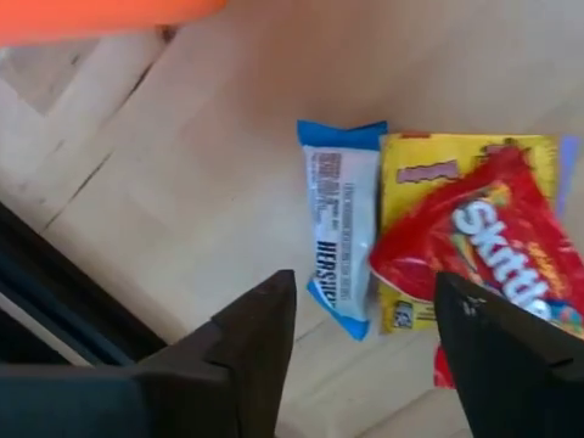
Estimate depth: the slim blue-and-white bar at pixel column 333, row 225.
Approximately 145 mm.
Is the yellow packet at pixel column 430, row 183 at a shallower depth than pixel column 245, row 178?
Yes.
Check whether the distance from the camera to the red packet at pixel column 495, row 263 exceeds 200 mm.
No.
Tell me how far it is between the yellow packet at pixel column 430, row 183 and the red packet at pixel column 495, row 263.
Approximately 37 mm.
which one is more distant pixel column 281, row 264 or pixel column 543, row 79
Pixel column 281, row 264.
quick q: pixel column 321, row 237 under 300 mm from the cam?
Yes.
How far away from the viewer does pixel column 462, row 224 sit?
Approximately 134 mm.
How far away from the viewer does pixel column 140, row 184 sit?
Approximately 178 mm.
